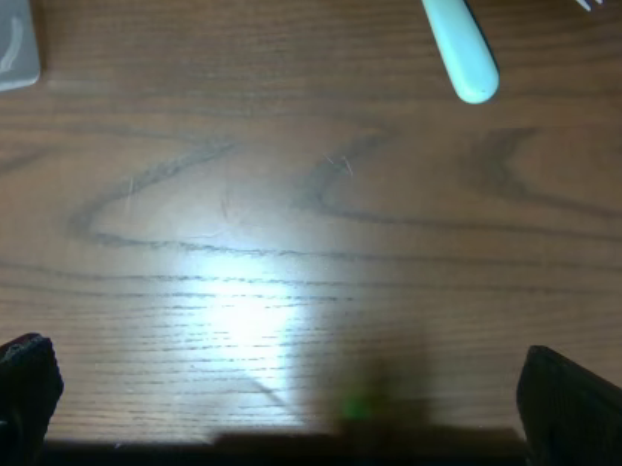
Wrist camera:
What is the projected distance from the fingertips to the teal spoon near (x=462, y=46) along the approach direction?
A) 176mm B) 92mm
A)

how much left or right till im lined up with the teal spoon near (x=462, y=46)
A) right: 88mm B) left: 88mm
A)

